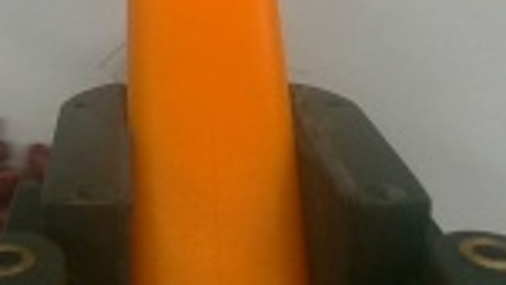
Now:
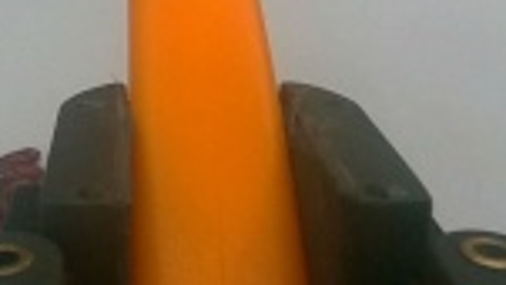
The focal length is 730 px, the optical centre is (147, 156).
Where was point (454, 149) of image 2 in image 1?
out of view
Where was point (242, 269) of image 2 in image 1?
moved
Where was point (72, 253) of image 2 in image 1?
on the gripper
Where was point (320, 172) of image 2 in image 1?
on the gripper
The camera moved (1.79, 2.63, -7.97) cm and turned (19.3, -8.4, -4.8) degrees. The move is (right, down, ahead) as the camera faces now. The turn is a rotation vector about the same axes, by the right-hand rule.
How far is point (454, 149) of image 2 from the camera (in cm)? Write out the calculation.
Same point in image 1: out of view, so can't triangulate
Depth ~ 26.3 cm
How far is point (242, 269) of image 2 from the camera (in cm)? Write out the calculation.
Same point in image 1: it moved, so can't triangulate
Depth ~ 8.6 cm
